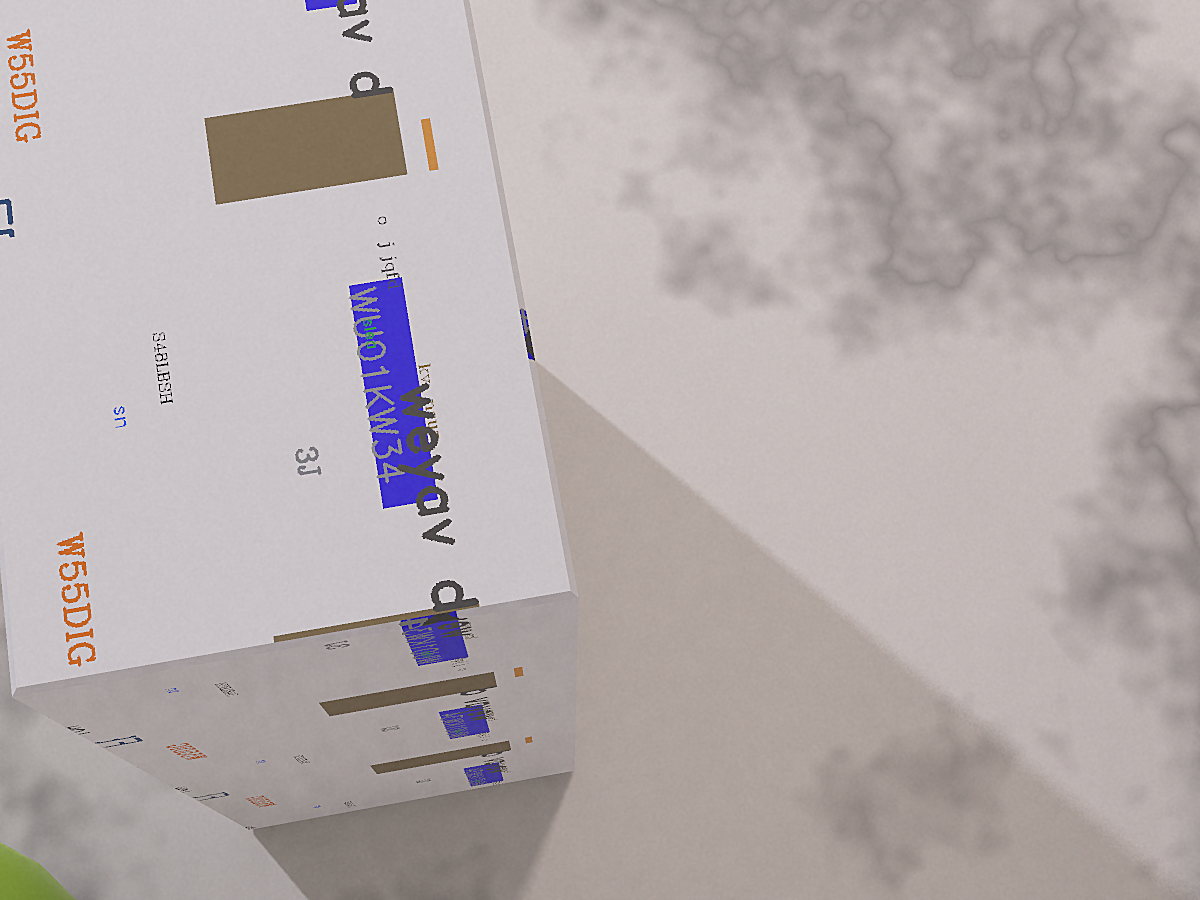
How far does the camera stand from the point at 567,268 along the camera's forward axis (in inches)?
15.57

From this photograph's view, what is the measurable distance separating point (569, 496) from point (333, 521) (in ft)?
0.560

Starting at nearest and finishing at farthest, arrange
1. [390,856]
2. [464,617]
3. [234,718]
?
1. [464,617]
2. [234,718]
3. [390,856]

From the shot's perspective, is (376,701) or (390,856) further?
(390,856)

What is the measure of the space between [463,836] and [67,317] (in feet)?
0.566

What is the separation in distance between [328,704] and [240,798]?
7.9 cm

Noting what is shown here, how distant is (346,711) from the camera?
0.254m

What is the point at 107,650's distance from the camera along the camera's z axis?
0.207 metres

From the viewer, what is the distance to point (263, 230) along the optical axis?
8.75 inches

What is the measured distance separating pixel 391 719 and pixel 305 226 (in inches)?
3.14

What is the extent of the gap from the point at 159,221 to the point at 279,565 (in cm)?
4.6

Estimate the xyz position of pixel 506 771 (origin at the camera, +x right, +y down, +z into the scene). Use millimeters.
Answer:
(-18, 60, 346)

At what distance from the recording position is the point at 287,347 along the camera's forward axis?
218mm

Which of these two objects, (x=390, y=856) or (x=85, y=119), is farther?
(x=390, y=856)

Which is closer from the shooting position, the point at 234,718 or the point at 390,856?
the point at 234,718

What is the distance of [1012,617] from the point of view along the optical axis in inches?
14.75

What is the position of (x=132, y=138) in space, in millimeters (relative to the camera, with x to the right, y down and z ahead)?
(-57, -38, 225)

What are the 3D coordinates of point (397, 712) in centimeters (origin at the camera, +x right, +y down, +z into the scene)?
(-2.9, 3.7, 26.2)

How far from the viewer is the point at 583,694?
369 millimetres

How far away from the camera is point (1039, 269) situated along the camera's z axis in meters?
0.397

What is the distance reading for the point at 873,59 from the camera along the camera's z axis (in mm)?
411

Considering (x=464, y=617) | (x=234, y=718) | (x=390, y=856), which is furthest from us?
(x=390, y=856)

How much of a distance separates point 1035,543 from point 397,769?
0.473ft
